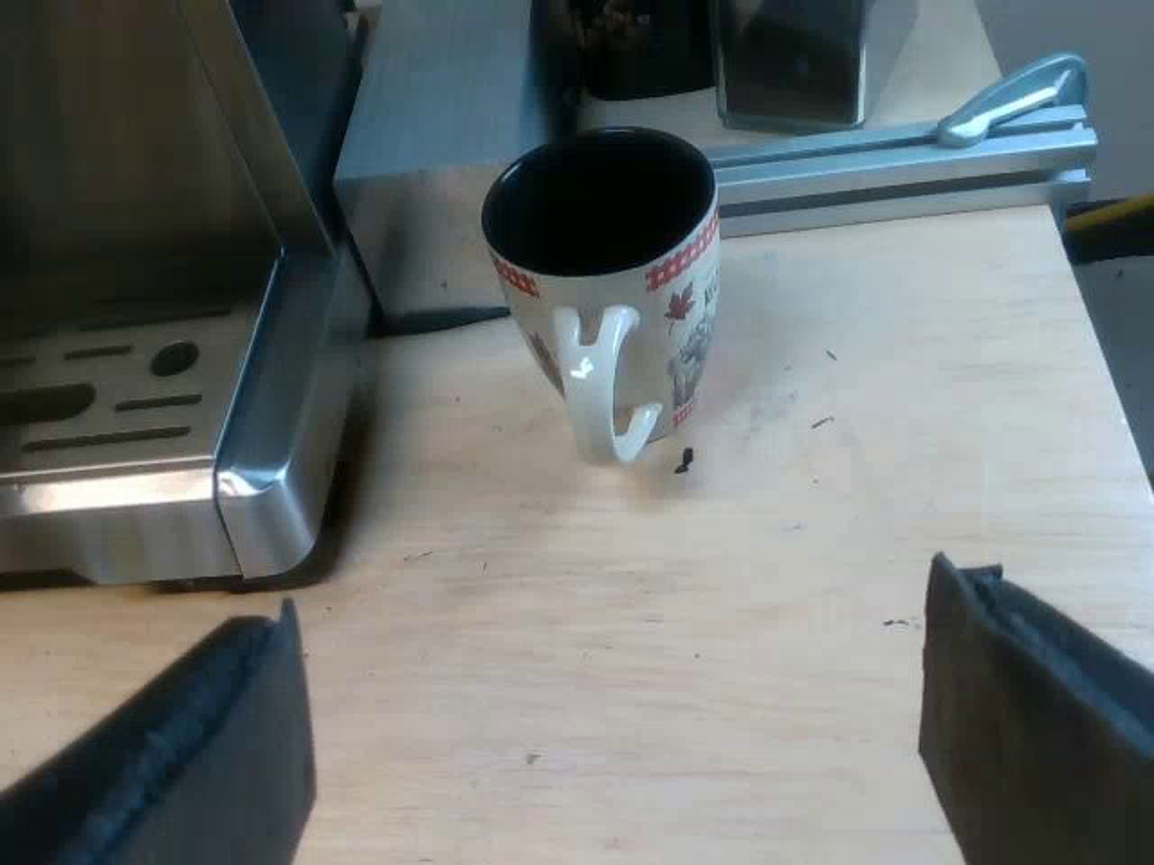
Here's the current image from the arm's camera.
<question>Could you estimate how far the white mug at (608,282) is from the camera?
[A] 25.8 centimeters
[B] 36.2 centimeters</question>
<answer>B</answer>
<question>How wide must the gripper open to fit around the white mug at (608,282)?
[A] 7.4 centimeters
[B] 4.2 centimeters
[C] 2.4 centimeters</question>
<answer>A</answer>
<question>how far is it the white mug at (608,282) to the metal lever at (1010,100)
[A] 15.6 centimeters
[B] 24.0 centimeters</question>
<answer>B</answer>
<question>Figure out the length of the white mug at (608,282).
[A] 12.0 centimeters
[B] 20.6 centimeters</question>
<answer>A</answer>
